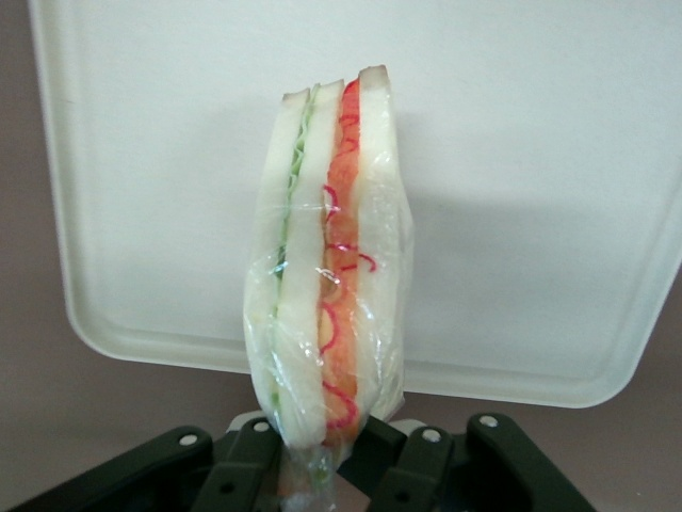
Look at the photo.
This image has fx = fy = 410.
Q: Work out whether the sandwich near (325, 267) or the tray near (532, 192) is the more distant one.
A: tray
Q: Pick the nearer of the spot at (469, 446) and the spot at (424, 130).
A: spot at (469, 446)
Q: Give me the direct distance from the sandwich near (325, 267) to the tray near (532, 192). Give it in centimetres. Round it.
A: 17
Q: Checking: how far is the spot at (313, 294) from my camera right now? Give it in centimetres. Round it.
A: 13
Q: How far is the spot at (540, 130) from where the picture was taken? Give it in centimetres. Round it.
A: 23
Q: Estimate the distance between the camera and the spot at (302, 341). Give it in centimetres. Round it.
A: 12
